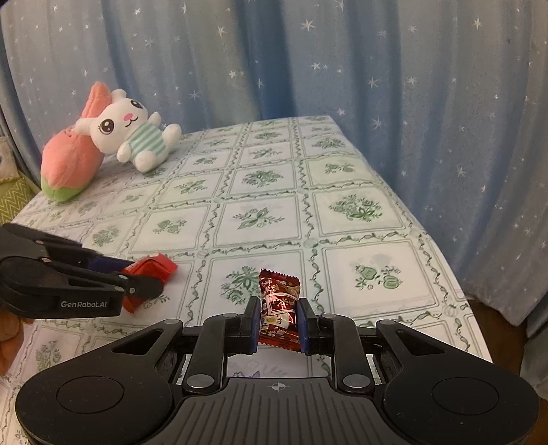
Query: Guess how far the bench near (264, 215) is from the lens. (Unit: m) Roughly is fine.
Result: Close to 0.28 m.
Query: Please compare the dark red patterned snack packet near (279, 307) and the blue curtain near (386, 83) and say which is nearer to the camera.
Result: Should be the dark red patterned snack packet.
Query: Tell me how far into the scene the surface at (390, 50) sits, measured from the camera. (Unit: m) Roughly is fine.
Result: It's roughly 0.47 m from the lens.
Query: In three-dimensional space, how far apart are the bench near (264, 215) and the blue curtain near (386, 83) (m)? Roughly is fine.
Result: 0.49 m or so.
Query: Depth reading at the surface at (445, 168) (m)? Roughly is fine.
Result: About 0.56 m from the camera.
Query: What's the distance between the white plush rabbit near (132, 136) and the dark red patterned snack packet near (279, 307) (m)? Roughly is fine.
Result: Best guess: 0.41 m.
Query: What's the distance to the pink plush cushion near (70, 161) from the camera position (m)? Roughly is fine.
Result: That's 0.35 m.
